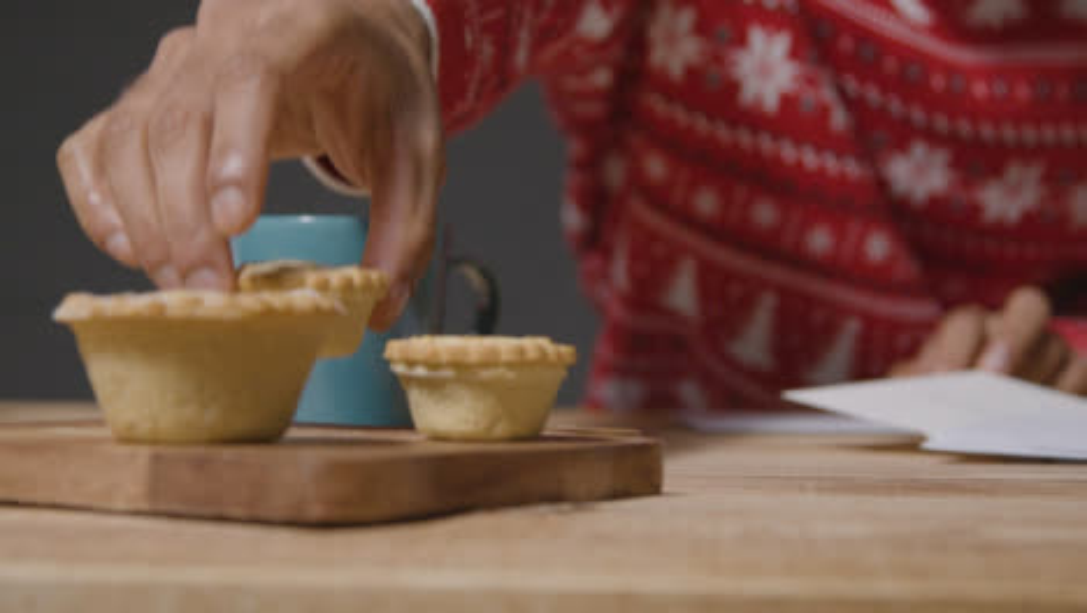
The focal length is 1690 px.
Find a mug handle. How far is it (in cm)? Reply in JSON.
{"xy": [481, 293], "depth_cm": 71.2}
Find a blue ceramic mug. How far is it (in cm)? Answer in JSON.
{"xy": [365, 365], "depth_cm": 62.5}
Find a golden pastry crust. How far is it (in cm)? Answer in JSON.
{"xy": [193, 305], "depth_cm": 46.7}
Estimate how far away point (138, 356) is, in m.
0.477
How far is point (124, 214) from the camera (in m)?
0.516
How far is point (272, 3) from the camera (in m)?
0.542
